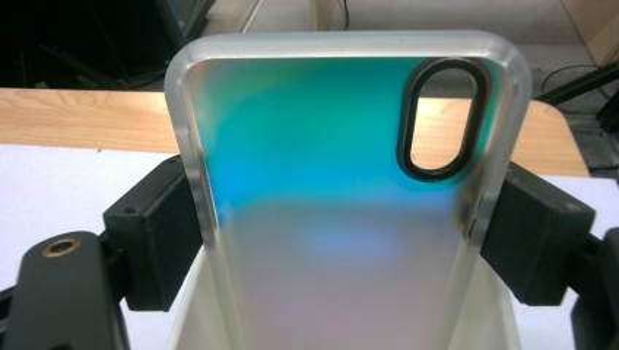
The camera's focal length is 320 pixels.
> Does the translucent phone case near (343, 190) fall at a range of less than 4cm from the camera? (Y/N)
N.
